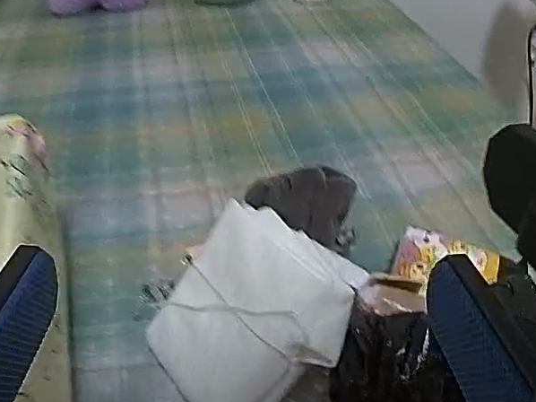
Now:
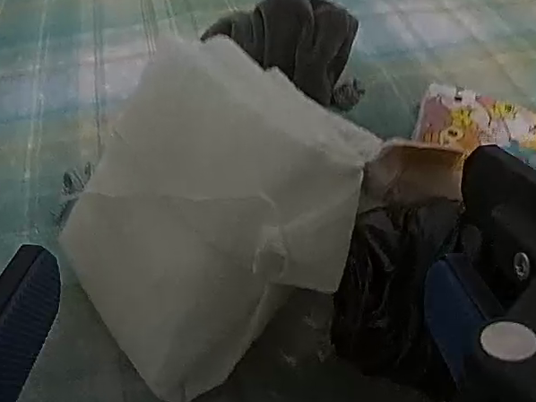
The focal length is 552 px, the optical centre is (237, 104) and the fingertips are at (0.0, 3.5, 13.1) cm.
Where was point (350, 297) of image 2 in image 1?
[343, 368]
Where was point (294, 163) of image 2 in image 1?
[313, 291]
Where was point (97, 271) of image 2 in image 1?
[175, 355]
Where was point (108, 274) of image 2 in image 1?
[183, 357]
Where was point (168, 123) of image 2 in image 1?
[233, 263]
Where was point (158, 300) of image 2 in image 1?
[219, 374]
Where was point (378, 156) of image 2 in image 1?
[365, 285]
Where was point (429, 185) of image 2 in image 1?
[398, 304]
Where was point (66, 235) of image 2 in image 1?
[152, 331]
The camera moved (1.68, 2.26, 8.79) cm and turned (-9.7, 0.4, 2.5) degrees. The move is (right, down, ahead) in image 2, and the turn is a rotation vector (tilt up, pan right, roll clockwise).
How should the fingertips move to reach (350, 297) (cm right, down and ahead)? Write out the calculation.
Same point in image 1: (343, 368)
Lens distortion: too large to triangulate
Depth: about 12.2 cm
Right of the camera: about 2.6 cm
Down from the camera: about 4.5 cm
From the fingertips = (right, down, depth) - fingertips = (2.6, 4.5, 12.2) - (0.0, 3.5, 13.1) = (2.6, 1.0, -0.9) cm
Between the fingers? maybe
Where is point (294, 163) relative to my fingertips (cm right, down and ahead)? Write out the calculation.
Same point in image 1: (313, 291)
Lens distortion: too large to triangulate
Depth: about 12.0 cm
Right of the camera = (x - centre x) * depth / focal length = (294 - 237) * 12.0 / 552 = 1.2 cm
Down from the camera = (y - centre y) * depth / focal length = (163 - 104) * 12.0 / 552 = 1.3 cm
From the fingertips = (right, down, depth) - fingertips = (1.2, 1.3, 12.0) - (0.0, 3.5, 13.1) = (1.2, -2.2, -1.1) cm
Between the fingers? no
